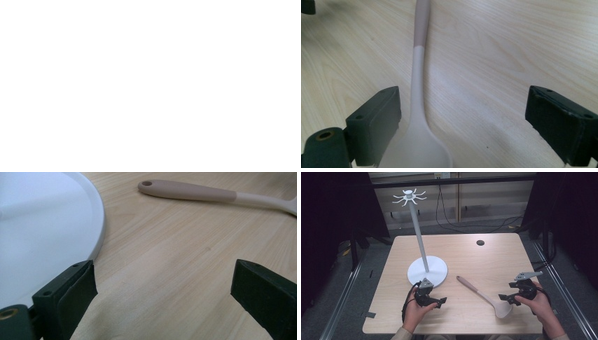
How far is the ladle located at (418,105) from me, looking through this camera in centimeters? 16.5 cm.
Guess how far the spot at pixel (366,147) is from the lens. Report lengths in centimeters. 6.4 cm.
am i right that the spot at pixel (547,157) is further from camera than the spot at pixel (488,22)
Return a boolean. False
Can you see whether the spot at pixel (416,134) or the spot at pixel (535,18) is farther from the camera? The spot at pixel (535,18).
